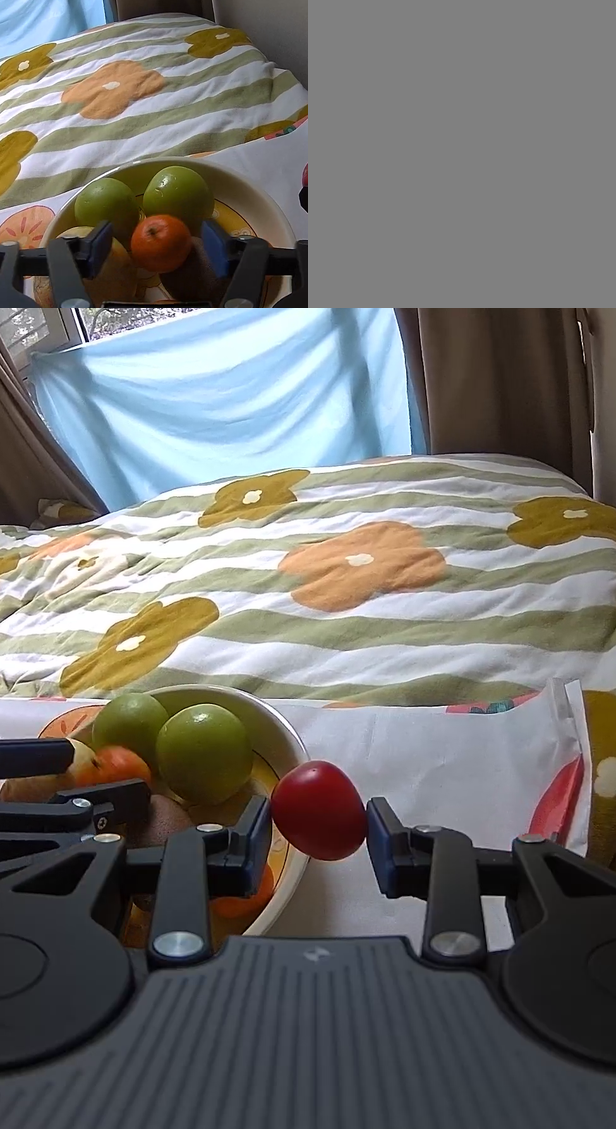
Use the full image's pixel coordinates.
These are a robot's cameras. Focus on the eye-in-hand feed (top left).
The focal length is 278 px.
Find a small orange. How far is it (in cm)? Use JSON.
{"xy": [161, 242], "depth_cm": 14.9}
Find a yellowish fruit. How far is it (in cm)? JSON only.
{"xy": [117, 273], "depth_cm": 15.3}
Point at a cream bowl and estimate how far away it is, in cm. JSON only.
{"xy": [265, 202], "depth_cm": 20.9}
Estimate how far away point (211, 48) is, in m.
0.82
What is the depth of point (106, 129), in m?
0.63
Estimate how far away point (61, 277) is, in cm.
7.5
